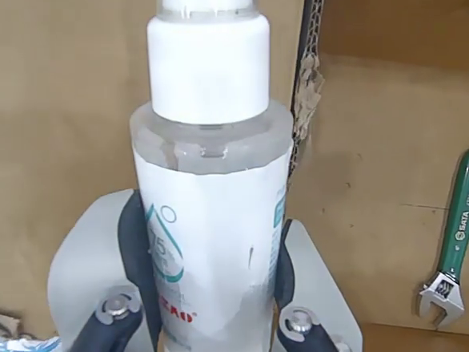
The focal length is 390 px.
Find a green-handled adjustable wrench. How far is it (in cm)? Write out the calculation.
Position in the image: (440, 293)
Edge pixels: (437, 327), (467, 151)
Apparent size = √((467 - 437)² + (327 - 151)²) = 179 px
Real size ≈ 15.3 cm
Distance = focal length × real size / apparent size = 390 × 15.3 / 179 = 33.3 cm
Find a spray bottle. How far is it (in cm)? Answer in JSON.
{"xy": [213, 146], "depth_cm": 8.1}
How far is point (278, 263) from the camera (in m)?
0.112
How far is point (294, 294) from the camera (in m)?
0.099
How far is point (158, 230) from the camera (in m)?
0.098
